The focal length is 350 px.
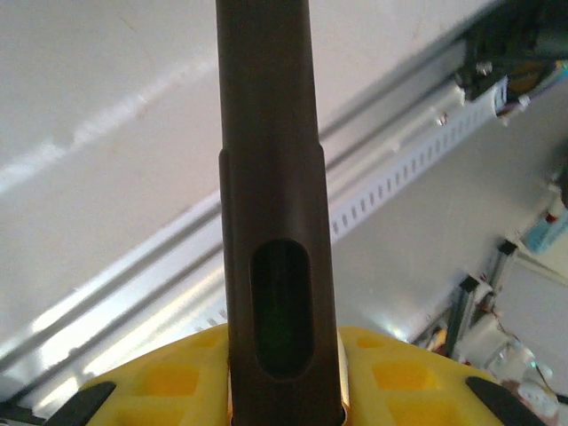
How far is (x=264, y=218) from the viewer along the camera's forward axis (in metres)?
0.071

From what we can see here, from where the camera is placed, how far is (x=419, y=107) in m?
0.286

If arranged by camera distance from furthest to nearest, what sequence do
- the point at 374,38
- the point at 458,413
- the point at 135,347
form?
the point at 135,347, the point at 374,38, the point at 458,413

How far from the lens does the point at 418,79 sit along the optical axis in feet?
0.875

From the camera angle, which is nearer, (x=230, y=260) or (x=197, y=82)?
(x=230, y=260)

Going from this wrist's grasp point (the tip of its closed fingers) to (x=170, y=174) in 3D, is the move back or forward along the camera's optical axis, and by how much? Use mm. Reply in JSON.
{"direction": "forward", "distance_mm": 97}

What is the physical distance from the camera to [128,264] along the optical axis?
20.6 centimetres

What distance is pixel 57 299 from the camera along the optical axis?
192mm

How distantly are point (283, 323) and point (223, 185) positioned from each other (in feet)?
0.105

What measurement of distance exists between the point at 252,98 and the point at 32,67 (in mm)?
112

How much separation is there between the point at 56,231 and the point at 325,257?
0.155 metres

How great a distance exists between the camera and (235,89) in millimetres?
74

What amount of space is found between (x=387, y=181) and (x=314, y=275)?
0.866 ft

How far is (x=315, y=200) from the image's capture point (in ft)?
0.245

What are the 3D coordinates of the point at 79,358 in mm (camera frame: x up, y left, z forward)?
(-94, 133, 224)

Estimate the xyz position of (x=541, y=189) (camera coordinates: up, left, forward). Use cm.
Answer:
(4.2, -47.3, 63.5)

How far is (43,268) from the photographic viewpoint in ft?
0.583

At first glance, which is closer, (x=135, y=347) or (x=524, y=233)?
(x=135, y=347)

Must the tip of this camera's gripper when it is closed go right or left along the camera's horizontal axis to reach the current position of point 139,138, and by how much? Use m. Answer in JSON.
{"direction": "left", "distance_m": 0.072}

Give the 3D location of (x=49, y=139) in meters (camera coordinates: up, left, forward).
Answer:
(0.031, 0.101, 0.148)

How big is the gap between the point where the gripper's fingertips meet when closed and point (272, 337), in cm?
2.5

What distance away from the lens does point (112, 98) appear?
15.3cm

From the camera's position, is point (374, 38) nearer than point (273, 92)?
No

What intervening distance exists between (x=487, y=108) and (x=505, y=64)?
0.179 feet

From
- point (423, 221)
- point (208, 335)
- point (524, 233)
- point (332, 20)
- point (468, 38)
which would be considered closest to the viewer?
point (208, 335)

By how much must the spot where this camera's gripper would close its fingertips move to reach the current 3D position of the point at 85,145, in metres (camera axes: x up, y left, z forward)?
(0.065, 0.092, 0.064)

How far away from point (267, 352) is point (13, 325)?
18.5 cm
